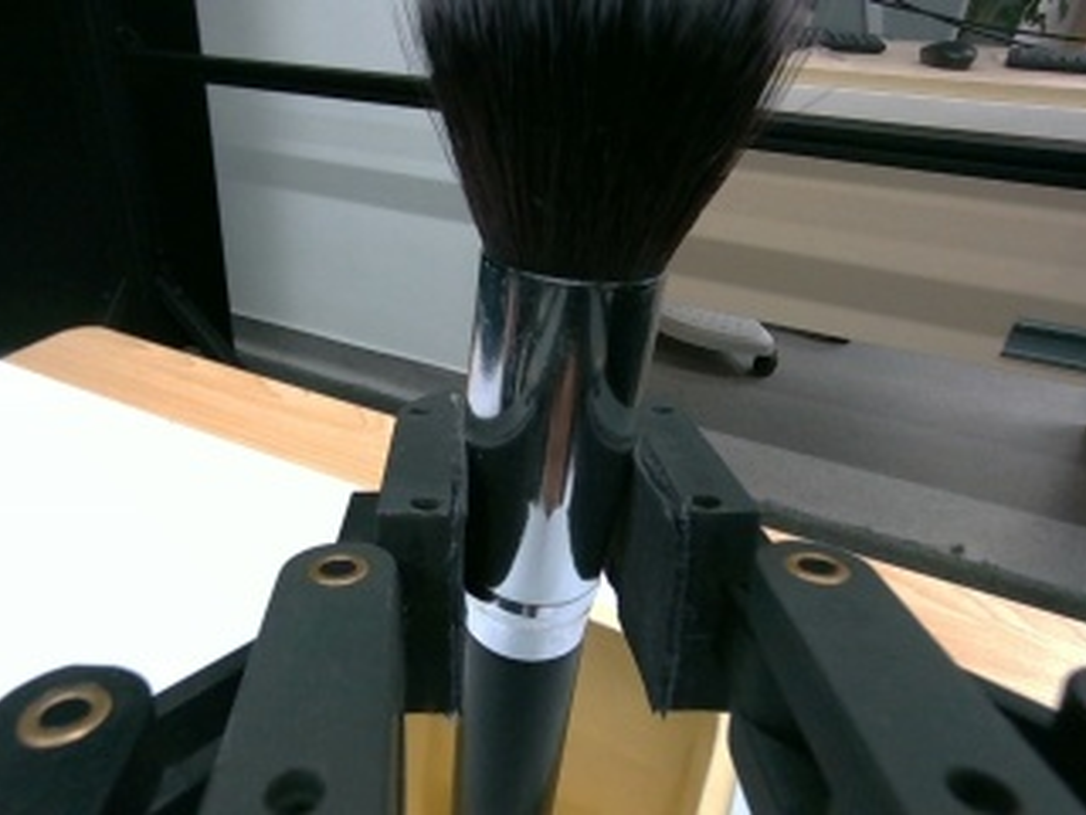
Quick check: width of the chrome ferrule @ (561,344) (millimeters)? 18
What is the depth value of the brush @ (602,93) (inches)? 2.4
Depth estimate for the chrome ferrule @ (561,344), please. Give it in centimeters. 7.6
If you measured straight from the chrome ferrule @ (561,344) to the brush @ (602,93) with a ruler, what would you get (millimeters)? 24
